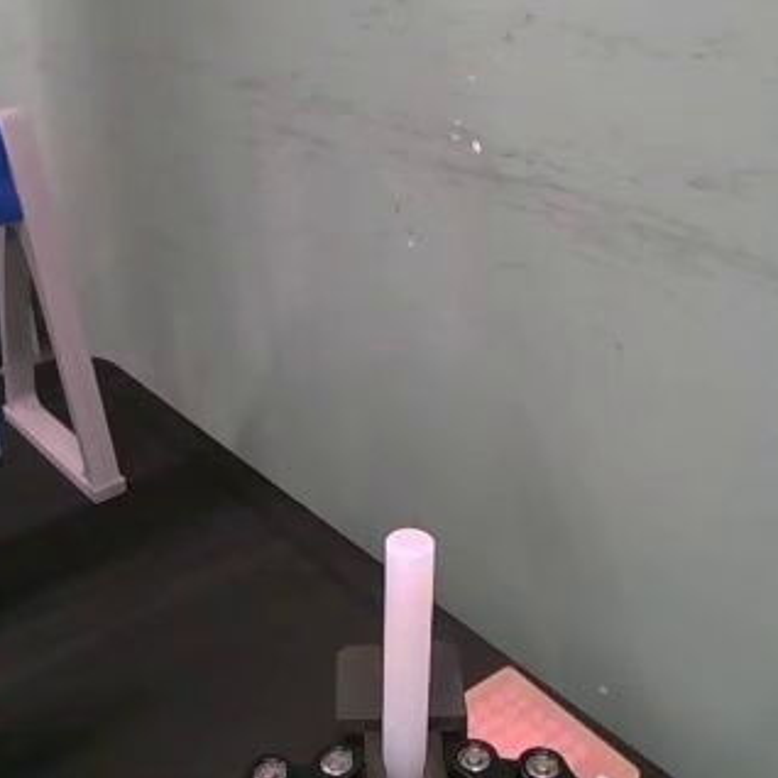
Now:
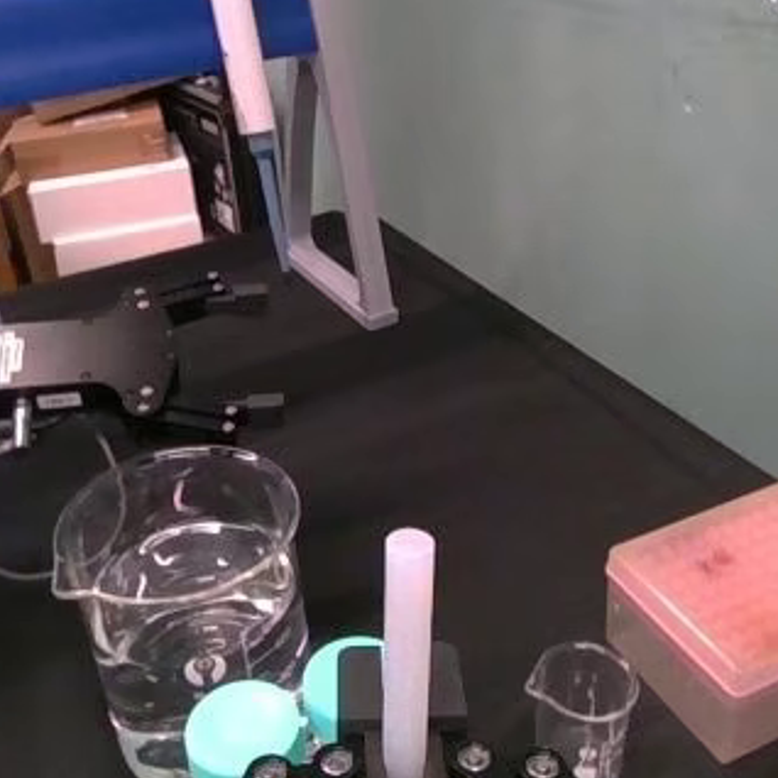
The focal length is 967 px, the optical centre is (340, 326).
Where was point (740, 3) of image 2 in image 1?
[448, 150]
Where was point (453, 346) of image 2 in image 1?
[183, 516]
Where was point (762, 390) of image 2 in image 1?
[496, 509]
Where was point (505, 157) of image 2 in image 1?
[245, 278]
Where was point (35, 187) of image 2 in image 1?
out of view
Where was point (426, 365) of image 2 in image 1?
[154, 542]
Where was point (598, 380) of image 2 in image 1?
[327, 547]
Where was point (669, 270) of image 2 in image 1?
[404, 394]
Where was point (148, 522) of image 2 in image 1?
out of view
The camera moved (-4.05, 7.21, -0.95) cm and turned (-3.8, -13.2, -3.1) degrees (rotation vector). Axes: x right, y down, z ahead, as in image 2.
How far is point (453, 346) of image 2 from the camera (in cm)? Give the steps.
Match in image 1: (183, 516)
Lens distortion: small
With the camera's turn undone = (183, 516) rotated by (3.8, 13.2, 3.1) degrees = (400, 446)
Disparity in y = 446 - 346 = 100 px
Pixels from centre = 446 - 326 = 120 px
Depth = (focal length · move down - pixels from centre · move ahead) / disparity = (967 · 7.21 - 120 · (-0.95)) / 100 = (6972.07 - (-114)) / 100 = 7086.07 / 100 = 70.9 cm
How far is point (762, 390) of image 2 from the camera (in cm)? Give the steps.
Match in image 1: (496, 509)
Lens distortion: small
With the camera's turn undone = (496, 509) rotated by (3.8, 13.2, 3.1) degrees = (725, 468)
Disparity in y = 468 - 390 = 78 px
Pixels from centre = 468 - 326 = 142 px
Depth = (focal length · move down - pixels from centre · move ahead) / disparity = (967 · 7.21 - 142 · (-0.95)) / 78 = (6972.07 - (-134.9)) / 78 = 7106.97 / 78 = 91.1 cm
